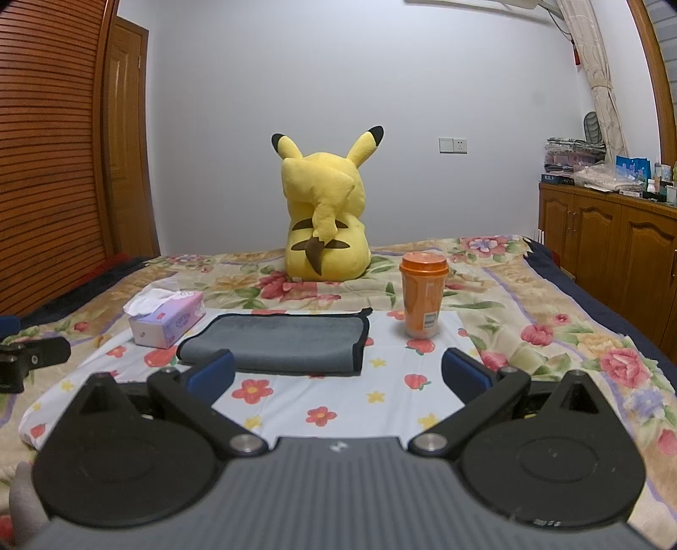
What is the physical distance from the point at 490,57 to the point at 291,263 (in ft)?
5.809

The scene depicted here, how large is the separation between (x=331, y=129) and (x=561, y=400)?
1834 millimetres

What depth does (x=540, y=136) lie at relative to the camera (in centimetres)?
152.0

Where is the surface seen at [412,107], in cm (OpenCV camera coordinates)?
(41.4, -97.4, 158.4)

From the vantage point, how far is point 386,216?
5.938 feet

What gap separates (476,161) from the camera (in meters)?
1.647

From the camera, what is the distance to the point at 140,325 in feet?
1.612

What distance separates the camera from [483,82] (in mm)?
1471

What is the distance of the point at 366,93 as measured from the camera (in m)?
1.580

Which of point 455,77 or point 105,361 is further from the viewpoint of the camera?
point 455,77

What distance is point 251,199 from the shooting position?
183.0 cm

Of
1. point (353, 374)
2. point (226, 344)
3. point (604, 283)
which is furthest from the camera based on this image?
point (604, 283)

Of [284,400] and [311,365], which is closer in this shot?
[284,400]

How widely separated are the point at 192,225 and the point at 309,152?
913 millimetres

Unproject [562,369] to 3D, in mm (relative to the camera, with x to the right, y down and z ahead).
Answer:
(354, 148, 391)

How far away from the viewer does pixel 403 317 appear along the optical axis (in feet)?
1.960

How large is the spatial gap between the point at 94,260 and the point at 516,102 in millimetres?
2270

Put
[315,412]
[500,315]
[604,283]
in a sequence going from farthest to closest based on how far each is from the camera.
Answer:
1. [604,283]
2. [500,315]
3. [315,412]

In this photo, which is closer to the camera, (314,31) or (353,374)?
(353,374)

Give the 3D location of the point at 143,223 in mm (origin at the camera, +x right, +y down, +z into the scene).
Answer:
(-1308, -356, 1769)

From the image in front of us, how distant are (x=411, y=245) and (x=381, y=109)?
993mm

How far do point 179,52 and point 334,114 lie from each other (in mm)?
1223

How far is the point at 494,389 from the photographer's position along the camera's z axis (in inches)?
2.99
